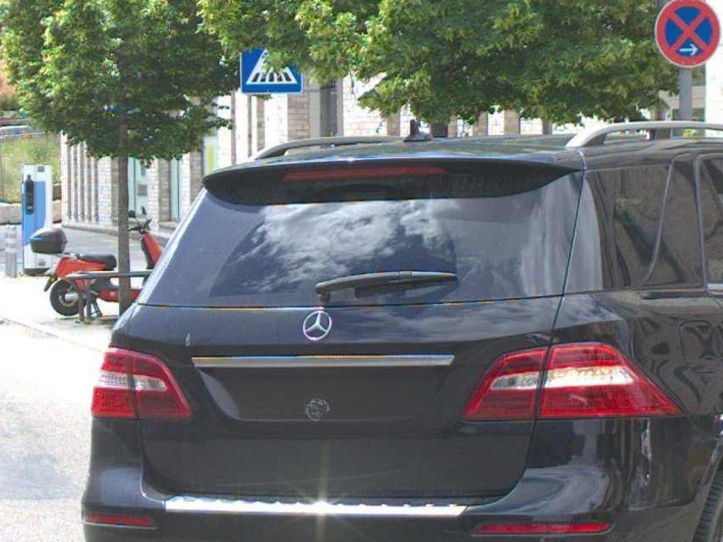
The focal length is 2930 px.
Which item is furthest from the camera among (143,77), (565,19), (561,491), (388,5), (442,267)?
(143,77)

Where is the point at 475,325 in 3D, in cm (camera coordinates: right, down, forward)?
(31, 15, 802)

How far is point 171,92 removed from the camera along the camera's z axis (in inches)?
1350

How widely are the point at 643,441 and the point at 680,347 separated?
35 centimetres

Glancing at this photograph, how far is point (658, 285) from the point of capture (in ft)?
27.4

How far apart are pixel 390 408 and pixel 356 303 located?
306 mm

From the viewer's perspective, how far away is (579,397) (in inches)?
311

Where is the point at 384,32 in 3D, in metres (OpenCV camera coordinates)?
(0.16, -1.60, 19.76)

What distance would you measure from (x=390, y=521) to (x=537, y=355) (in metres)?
0.61

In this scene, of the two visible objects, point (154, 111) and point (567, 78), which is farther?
point (154, 111)

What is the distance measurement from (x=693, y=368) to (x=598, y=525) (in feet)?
2.17

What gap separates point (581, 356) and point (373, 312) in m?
0.61

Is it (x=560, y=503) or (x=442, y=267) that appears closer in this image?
(x=560, y=503)

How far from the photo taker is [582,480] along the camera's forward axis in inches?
311

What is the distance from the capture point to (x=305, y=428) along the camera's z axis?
828 cm

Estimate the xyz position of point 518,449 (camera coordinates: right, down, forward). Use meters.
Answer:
(0.42, 0.48, 7.97)

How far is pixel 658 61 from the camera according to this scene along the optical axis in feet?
63.1

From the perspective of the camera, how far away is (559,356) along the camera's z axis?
7997 millimetres

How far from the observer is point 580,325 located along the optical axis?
8.01 m

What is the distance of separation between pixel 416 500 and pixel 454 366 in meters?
0.39

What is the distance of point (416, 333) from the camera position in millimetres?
8080

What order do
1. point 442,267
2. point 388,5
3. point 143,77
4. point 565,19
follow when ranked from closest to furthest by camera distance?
point 442,267 → point 565,19 → point 388,5 → point 143,77

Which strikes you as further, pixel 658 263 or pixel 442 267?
pixel 442 267
